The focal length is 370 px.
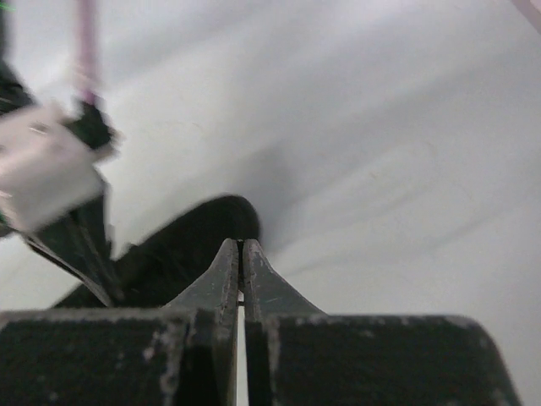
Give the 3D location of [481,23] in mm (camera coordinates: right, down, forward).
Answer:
(248, -212, 446)

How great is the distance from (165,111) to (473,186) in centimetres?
36.2

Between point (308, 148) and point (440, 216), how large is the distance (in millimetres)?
158

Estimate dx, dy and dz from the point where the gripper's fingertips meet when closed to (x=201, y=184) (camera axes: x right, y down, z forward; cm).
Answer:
(-6.9, -3.9, 27.2)

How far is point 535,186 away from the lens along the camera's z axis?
0.397m

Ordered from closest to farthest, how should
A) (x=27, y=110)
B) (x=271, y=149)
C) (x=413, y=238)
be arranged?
(x=27, y=110), (x=413, y=238), (x=271, y=149)

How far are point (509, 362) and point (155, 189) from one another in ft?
1.324

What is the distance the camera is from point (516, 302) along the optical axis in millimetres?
371

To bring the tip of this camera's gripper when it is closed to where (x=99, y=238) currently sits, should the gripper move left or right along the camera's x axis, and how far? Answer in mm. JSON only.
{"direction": "left", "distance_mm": 103}

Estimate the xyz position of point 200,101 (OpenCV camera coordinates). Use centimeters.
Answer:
(-8.7, -12.5, 44.6)

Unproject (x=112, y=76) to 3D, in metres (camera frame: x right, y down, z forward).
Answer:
(-0.208, -0.167, 0.463)

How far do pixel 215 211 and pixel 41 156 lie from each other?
21.1 centimetres

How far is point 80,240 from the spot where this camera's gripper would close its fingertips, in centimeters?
13.2

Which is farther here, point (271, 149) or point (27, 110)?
point (271, 149)

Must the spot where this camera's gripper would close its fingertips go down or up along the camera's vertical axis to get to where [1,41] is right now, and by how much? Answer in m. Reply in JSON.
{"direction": "up", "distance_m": 0.101}

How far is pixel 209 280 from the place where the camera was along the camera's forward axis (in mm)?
99

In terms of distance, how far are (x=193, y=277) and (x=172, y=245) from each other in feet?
0.116

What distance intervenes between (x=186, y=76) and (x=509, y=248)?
41.1cm

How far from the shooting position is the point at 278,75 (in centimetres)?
44.7

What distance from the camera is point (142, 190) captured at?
42.3 centimetres

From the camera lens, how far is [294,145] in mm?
424

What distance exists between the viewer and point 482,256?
383 millimetres

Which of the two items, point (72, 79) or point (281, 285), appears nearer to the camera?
point (281, 285)

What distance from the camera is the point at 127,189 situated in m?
0.426

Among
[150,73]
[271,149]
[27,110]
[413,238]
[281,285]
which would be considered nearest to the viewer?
[281,285]

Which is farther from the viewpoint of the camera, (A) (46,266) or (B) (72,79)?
(B) (72,79)

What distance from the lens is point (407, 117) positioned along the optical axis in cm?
42.3
